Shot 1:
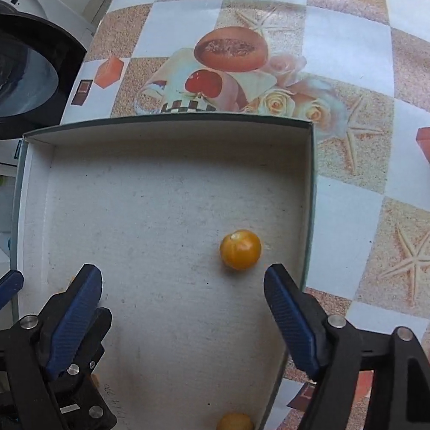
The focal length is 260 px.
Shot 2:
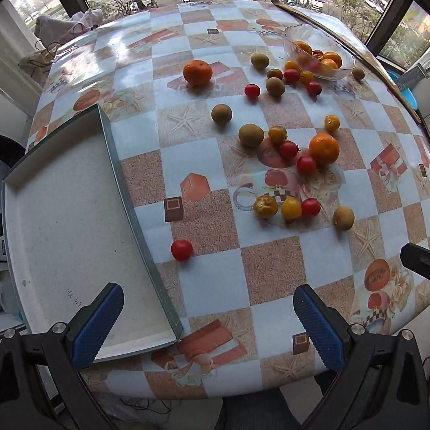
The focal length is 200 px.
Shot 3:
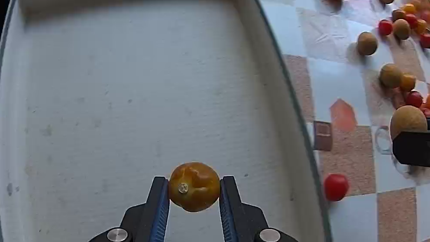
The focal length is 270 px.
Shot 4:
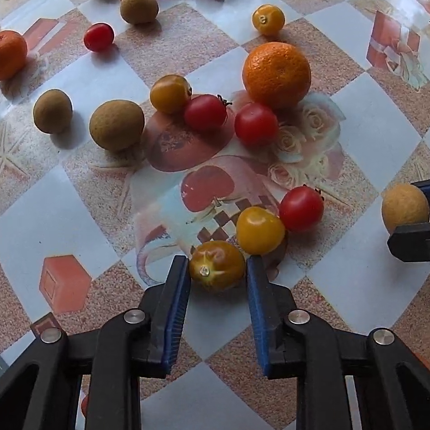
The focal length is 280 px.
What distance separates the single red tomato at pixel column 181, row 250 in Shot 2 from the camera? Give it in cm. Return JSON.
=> {"value_cm": 19.0}
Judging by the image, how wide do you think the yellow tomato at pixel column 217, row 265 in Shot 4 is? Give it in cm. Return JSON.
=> {"value_cm": 2.4}
